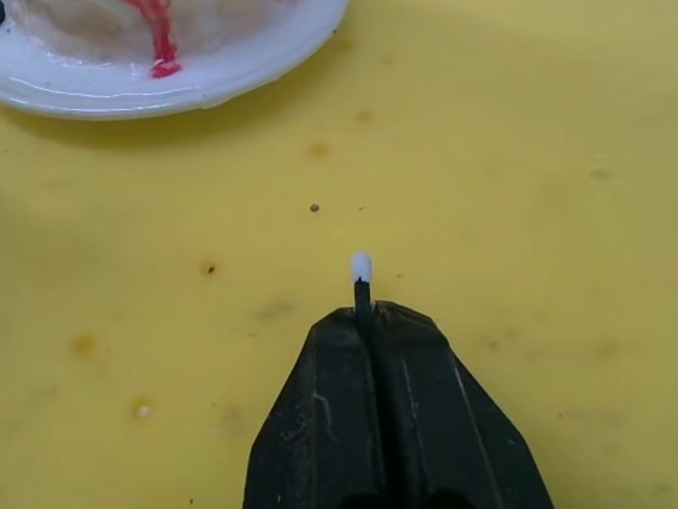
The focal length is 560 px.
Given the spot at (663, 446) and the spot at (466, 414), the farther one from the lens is the spot at (663, 446).
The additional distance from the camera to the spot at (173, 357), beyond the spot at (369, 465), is 2.0 inches.
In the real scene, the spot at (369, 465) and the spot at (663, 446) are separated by 2.9 inches, point to point.
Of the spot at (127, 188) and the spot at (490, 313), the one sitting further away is the spot at (127, 188).
